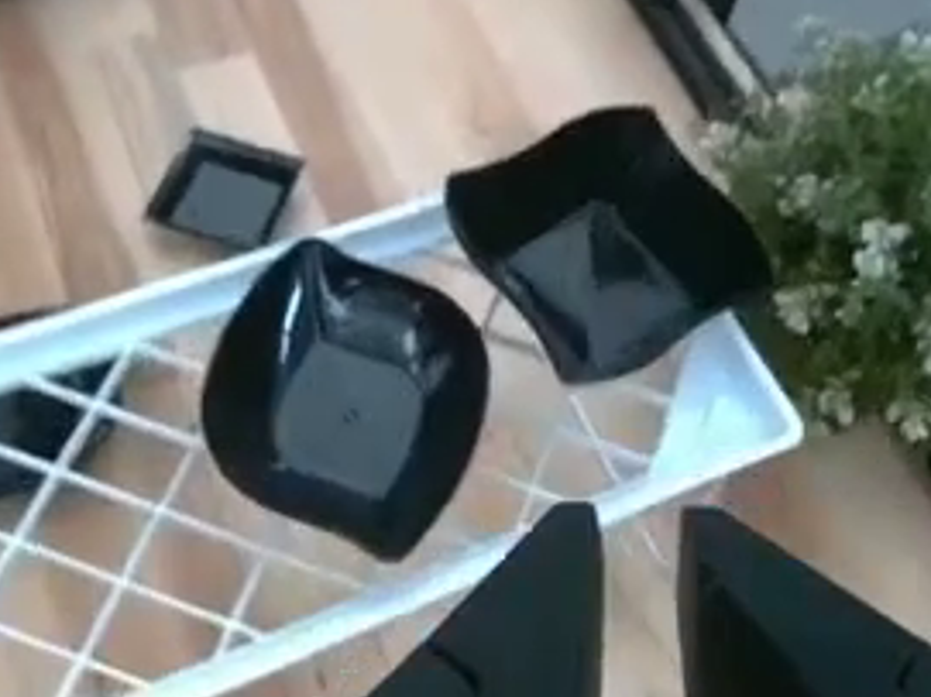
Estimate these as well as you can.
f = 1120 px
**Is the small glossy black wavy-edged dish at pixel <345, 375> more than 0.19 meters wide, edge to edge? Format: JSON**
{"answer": false}

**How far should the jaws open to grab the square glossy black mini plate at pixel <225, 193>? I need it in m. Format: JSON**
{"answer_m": 0.060}

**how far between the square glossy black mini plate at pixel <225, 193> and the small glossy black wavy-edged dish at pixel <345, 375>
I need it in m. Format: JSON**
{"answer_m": 0.250}

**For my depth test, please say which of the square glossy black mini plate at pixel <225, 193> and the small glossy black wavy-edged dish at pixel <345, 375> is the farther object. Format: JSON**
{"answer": "square glossy black mini plate"}

